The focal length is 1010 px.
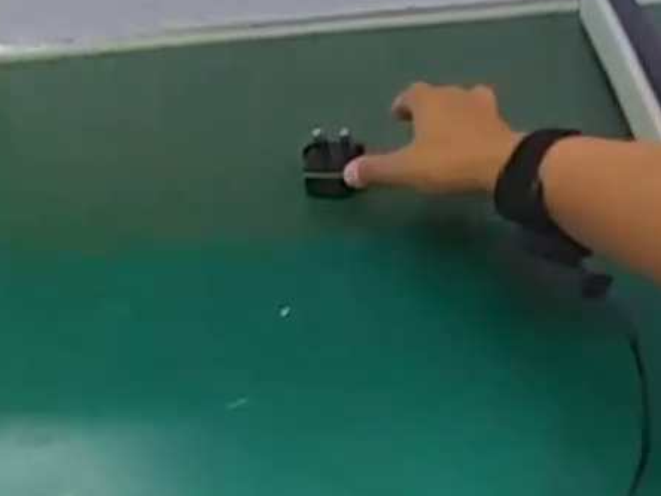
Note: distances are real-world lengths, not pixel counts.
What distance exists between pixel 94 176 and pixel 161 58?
0.16 metres

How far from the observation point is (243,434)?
1.873ft

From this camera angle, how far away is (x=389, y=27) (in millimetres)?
1000

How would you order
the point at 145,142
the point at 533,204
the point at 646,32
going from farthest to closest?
the point at 145,142, the point at 646,32, the point at 533,204

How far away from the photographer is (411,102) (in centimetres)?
69.5

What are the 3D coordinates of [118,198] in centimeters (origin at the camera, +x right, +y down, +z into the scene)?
(-23.5, -5.4, 112.3)

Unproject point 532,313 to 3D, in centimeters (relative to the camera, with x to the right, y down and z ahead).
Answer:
(12.4, 4.0, 61.7)

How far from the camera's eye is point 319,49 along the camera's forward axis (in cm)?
101.8

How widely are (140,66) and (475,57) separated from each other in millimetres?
343

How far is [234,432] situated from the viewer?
571 mm

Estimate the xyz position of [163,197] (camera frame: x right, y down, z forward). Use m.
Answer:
(-0.187, -0.056, 1.133)

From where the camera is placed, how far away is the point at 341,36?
1006 millimetres

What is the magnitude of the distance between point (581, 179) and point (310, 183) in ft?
0.90

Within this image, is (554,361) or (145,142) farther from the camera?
(145,142)

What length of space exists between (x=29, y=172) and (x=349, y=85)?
0.35 meters

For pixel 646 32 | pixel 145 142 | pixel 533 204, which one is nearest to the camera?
pixel 533 204

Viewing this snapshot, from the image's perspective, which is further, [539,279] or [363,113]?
[363,113]

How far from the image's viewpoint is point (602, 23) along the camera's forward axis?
994mm

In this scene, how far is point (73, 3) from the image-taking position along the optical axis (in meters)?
1.34

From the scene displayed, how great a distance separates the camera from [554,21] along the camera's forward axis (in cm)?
99.8

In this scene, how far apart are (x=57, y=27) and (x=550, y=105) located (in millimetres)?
717

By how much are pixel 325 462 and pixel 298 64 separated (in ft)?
1.81

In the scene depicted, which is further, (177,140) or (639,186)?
(177,140)
